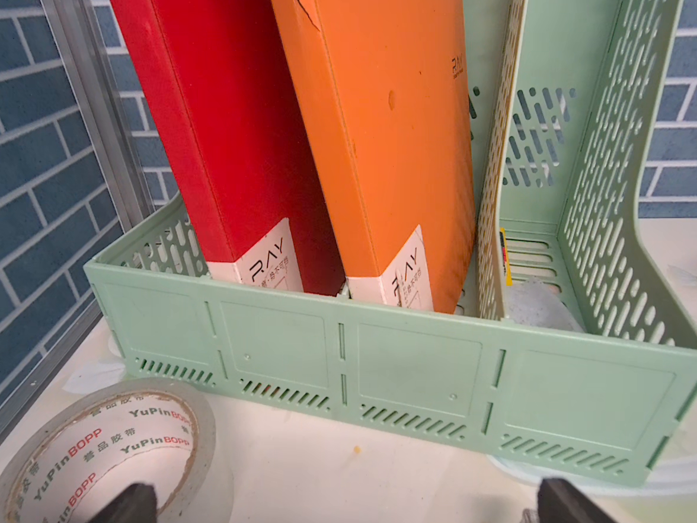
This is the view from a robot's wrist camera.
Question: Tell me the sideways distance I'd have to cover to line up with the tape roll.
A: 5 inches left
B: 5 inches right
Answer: A

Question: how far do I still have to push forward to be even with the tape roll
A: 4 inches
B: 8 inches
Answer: A

